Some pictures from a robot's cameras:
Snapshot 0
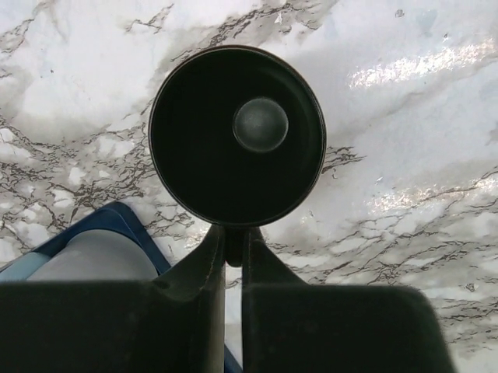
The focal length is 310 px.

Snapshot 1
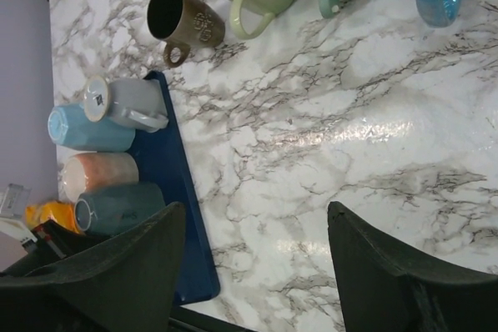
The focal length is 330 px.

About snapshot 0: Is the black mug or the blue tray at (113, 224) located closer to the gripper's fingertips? black mug
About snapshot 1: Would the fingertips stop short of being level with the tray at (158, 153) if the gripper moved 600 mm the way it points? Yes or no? no
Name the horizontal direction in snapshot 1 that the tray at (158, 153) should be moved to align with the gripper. right
